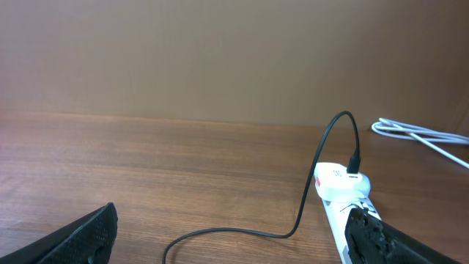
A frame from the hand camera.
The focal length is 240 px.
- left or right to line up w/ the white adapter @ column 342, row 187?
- right
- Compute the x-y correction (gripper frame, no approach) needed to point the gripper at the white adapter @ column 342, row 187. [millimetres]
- 151 mm to the right; 135 mm down
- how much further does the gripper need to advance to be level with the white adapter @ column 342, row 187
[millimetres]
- 195 mm
